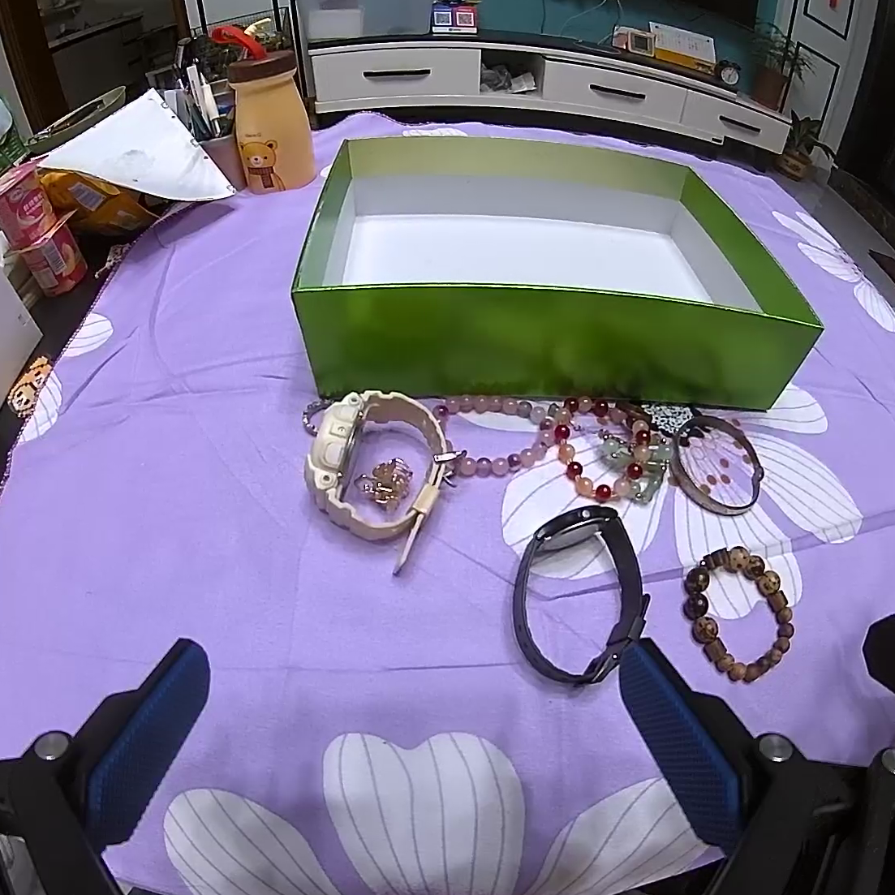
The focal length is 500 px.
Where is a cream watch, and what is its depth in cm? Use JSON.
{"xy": [329, 466], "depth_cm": 20.1}
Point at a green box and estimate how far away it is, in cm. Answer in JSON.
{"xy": [459, 264], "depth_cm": 32.0}
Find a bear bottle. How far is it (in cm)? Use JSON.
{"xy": [274, 139], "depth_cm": 35.1}
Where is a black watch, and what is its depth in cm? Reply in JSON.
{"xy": [581, 524], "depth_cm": 19.0}
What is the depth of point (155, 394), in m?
0.270
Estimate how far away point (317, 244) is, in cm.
23.6
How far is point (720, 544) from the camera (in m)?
0.214
